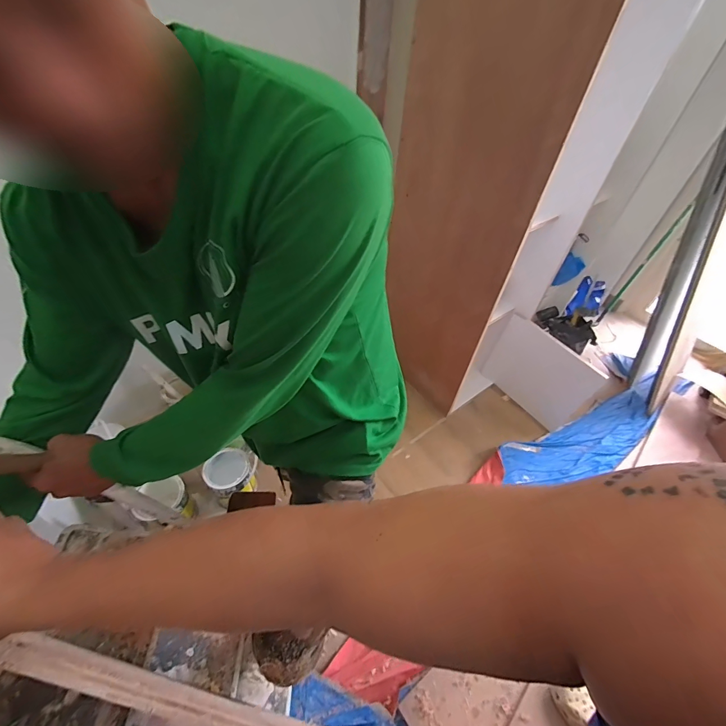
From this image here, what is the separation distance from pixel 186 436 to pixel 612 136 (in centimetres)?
141.2

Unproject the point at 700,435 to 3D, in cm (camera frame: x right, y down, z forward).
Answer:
(174.9, 37.6, 185.3)

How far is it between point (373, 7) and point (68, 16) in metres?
1.508

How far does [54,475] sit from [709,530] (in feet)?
2.122

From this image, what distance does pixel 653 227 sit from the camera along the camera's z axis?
1.856 meters

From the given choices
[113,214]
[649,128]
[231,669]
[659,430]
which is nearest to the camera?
[113,214]

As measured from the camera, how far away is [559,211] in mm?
1337

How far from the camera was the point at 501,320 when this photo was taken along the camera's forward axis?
1.710 m

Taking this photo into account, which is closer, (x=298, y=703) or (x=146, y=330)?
(x=146, y=330)

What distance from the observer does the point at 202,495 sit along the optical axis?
142.5cm

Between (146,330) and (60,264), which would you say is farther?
(146,330)

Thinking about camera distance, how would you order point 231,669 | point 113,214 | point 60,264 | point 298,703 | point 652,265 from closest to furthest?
point 113,214 < point 60,264 < point 231,669 < point 298,703 < point 652,265

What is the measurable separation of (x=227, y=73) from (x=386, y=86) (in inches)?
55.04

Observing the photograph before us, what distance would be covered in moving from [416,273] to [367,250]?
1.188 metres

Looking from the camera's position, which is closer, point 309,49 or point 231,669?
point 231,669

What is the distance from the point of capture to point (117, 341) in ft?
1.705

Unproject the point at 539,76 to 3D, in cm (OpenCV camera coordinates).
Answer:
(44.0, -71.4, 89.2)

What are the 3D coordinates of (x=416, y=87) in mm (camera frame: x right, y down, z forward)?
(169, -875, 1139)

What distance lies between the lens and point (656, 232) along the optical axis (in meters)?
1.903

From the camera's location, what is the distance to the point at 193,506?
1.391m

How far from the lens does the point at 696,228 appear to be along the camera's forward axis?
148.8cm

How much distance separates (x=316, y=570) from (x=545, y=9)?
120.1 centimetres

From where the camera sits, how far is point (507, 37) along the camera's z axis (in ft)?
2.982
